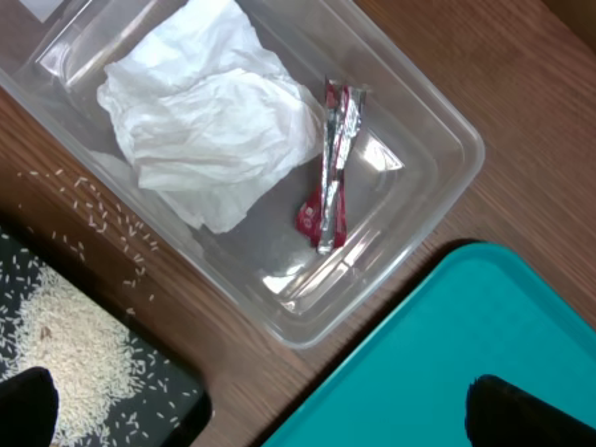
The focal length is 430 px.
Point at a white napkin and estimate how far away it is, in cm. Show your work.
Location: (217, 120)
Edges: (143, 40), (267, 190)
Apparent size = √((267 − 143)² + (190 − 40)²) = 195 px
True size ≈ 15.6 cm
Depth = focal length × true size / apparent size = 430 × 15.6 / 195 = 34.4 cm
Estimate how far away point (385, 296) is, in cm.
38.0
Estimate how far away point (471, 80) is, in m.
0.378
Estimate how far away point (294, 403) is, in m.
0.380
